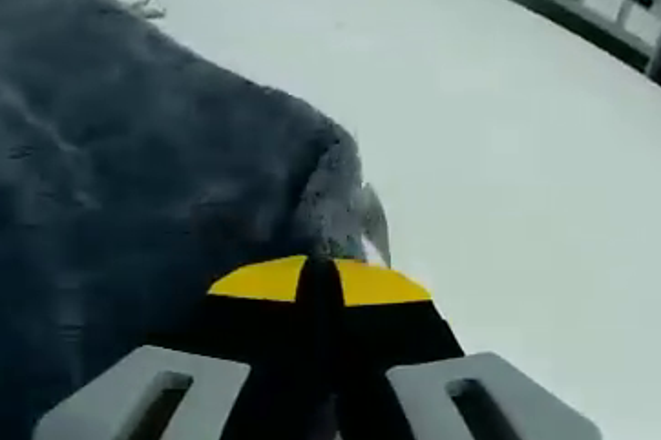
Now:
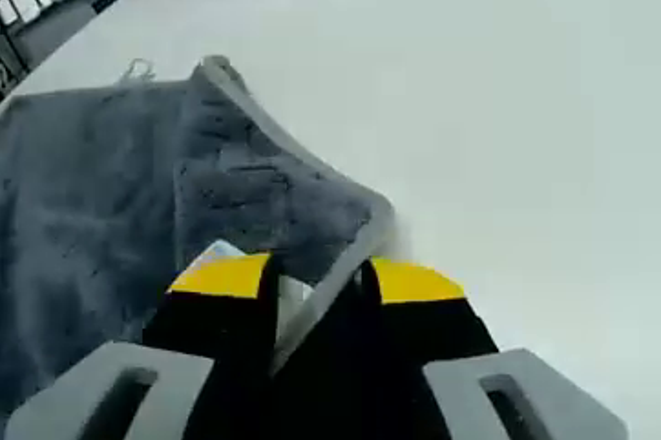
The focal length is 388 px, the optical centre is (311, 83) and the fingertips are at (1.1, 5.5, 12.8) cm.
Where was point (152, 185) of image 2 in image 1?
[127, 138]
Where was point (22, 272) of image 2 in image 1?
out of view
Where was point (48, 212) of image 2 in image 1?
[9, 91]
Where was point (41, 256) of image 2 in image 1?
out of view
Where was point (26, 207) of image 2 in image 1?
out of view
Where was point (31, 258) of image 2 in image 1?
out of view
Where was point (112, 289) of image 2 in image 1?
[57, 217]
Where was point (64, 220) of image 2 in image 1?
[24, 112]
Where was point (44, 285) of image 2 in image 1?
out of view
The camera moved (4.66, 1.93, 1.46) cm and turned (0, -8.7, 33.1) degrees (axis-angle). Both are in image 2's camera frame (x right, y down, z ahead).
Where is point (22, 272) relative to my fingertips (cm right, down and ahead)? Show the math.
Same point in image 1: out of view, so can't triangulate
Estimated depth ≈ 17.2 cm
Right of the camera ≈ -18.3 cm
Down from the camera ≈ 12.0 cm
Offset = (right, down, depth) − fingertips = (-18.3, 12.0, 17.2) − (1.1, 5.5, 12.8) = (-19.4, 6.5, 4.4) cm
If I closed now, would that point be between the fingertips? no
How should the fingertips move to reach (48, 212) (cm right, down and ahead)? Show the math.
Same point in image 1: (9, 91)
Lens distortion: noticeable, but triangulation still works here
Without the rotation = (9, 91) rotated by (0, 8.7, -33.1) degrees = (138, 224)
Shift in x = 138 − 48 = 90 px
Pixels from centre = 138 − 311 = -173 px
Depth = (focal length × move right − pixels from centre × move ahead) ÷ shift = (388 × 4.66 − (-173) × 1.46) ÷ 90 = (1808.08 − (-252.58)) ÷ 90 = 2060.66 ÷ 90 = 22.9 cm
Right of the camera ≈ -19.6 cm
Down from the camera ≈ 9.7 cm
Offset = (right, down, depth) − fingertips = (-19.6, 9.7, 22.9) − (1.1, 5.5, 12.8) = (-20.7, 4.2, 10.1) cm
If I closed now, would that point be between the fingertips? no
